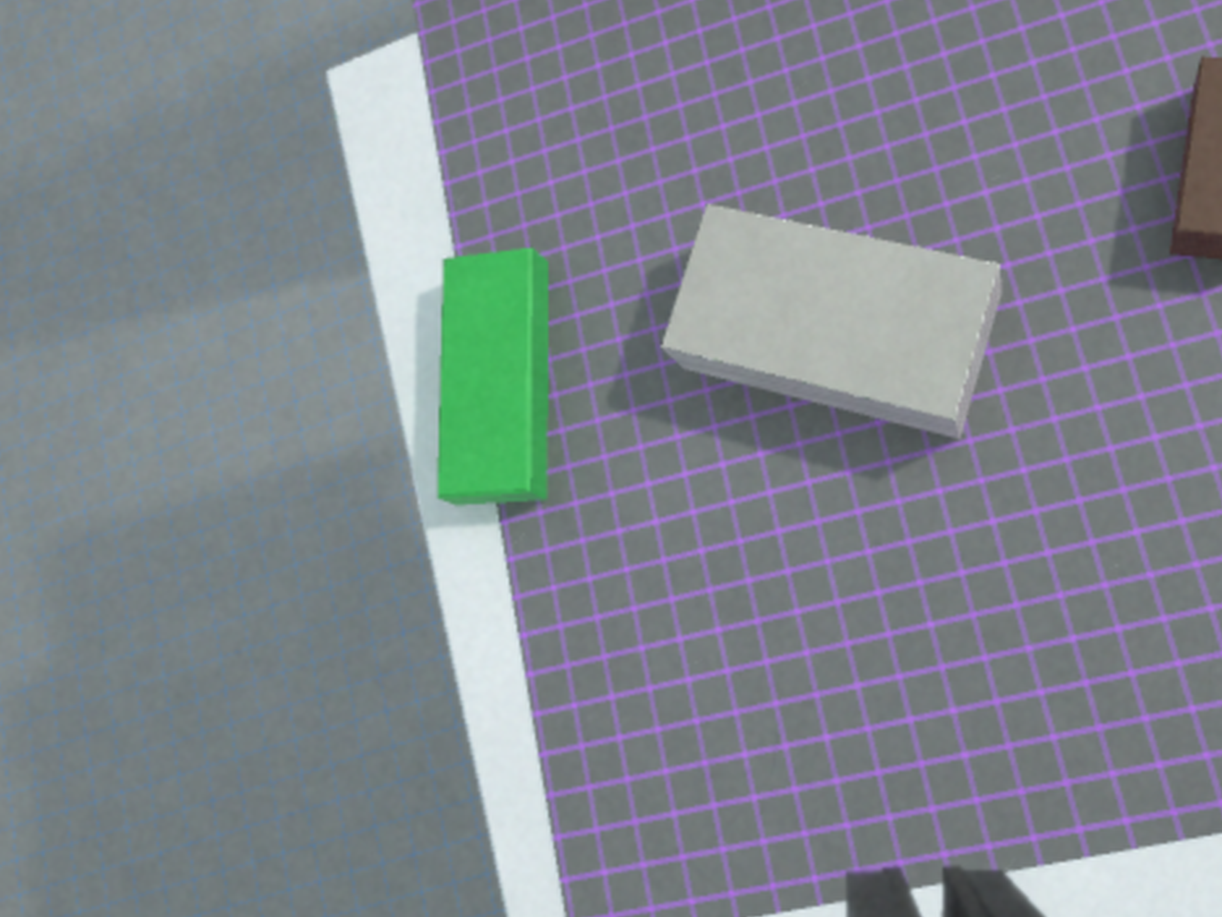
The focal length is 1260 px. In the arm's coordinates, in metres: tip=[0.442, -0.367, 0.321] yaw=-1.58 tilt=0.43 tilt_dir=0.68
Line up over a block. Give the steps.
Block: pixel (834, 317)
Spot straight below the gripper: (997, 767)
Error right in the image ≈ -0.046 m
Error up in the image ≈ 0.160 m
Image right, in the arm's axes = (cos(yaw), sin(yaw)) = (cos(-1.58), sin(-1.58)) = (-0.009, -1.000)
Image up, in the arm's axes = (-sin(yaw), cos(yaw)) = (1.000, -0.009)
Move = error right · image right + error up · image up = -0.046 · (-0.009, -1.000) + 0.160 · (1.000, -0.009) = (0.160, 0.045) m
New position = tip + move = (0.442, -0.367) + (0.160, 0.045) = (0.602, -0.322) m
Distance to move = √(0.160² + 0.045²) = 0.166 m
Lined up before the move (within 0.02 m)? 0.166 ≥ 0.02, so no
